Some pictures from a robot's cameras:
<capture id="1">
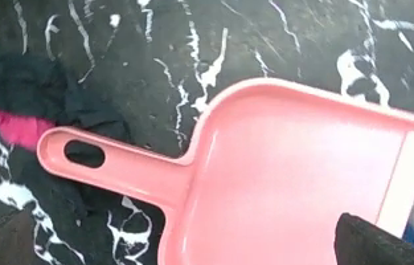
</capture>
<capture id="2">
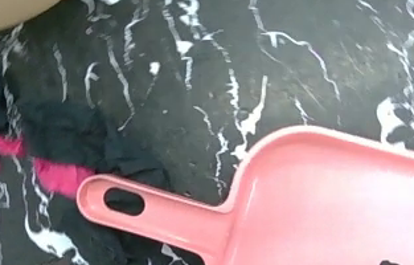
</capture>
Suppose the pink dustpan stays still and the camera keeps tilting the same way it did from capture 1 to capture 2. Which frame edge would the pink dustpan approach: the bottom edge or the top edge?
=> the bottom edge
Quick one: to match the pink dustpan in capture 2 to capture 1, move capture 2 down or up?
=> up
